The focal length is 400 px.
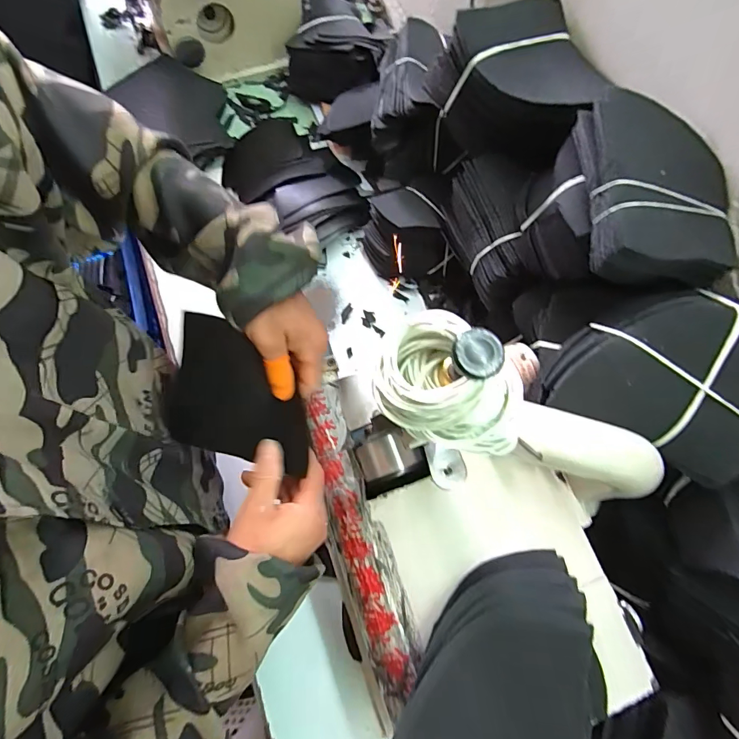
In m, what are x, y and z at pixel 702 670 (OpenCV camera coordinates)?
(0.274, 0.247, 0.333)

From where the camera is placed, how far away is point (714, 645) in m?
0.324

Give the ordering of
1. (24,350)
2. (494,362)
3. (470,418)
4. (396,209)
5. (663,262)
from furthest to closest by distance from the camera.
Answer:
(396,209)
(663,262)
(24,350)
(470,418)
(494,362)

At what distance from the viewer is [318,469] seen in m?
0.345

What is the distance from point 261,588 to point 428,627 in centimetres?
15.7

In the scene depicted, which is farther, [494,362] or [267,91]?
[267,91]

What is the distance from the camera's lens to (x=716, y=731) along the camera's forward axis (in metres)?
0.323

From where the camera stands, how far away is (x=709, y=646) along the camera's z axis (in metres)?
0.327

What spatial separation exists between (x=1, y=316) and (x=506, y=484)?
0.396 metres

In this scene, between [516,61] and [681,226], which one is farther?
[516,61]

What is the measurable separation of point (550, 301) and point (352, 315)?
27.3 centimetres

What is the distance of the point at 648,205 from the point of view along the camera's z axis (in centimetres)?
30.3

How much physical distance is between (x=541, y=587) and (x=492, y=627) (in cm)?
5.4

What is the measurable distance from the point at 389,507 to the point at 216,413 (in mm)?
181

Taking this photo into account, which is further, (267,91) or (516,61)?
(267,91)

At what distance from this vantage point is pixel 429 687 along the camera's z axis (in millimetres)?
314

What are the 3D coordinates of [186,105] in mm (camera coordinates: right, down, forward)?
(-292, -422, 625)

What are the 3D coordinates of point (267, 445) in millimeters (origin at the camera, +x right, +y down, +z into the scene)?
(-84, 62, 330)

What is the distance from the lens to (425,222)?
20.21 inches

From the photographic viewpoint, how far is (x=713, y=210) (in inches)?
12.55

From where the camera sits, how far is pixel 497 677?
0.323m

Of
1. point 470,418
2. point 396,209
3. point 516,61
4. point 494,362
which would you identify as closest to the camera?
point 494,362

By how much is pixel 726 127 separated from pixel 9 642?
97.6cm
